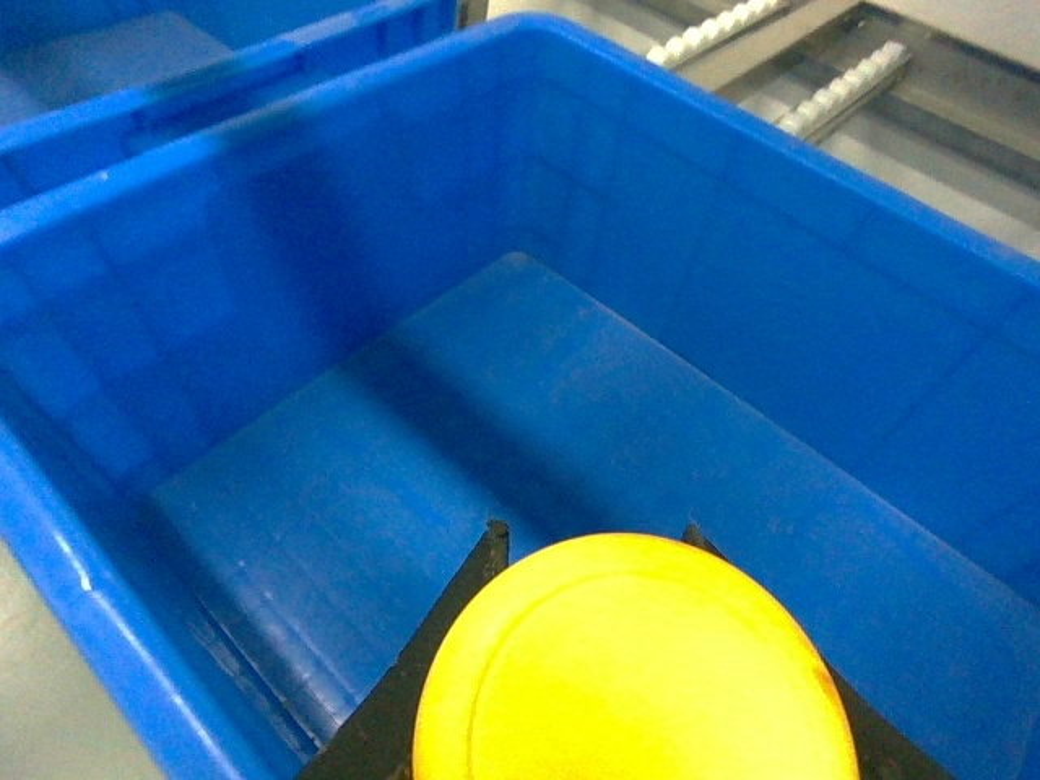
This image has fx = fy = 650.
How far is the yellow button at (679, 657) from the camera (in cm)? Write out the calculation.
True span ≈ 3.8 cm
Edge pixels: (437, 657), (819, 657)
Span in pixels = 819 - 437 = 382 px
Distance = focal length × true span / span in pixels = 650 × 3.8 / 382 = 6.5 cm
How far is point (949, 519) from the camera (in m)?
0.347
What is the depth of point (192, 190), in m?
0.265
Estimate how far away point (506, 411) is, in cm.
39.6
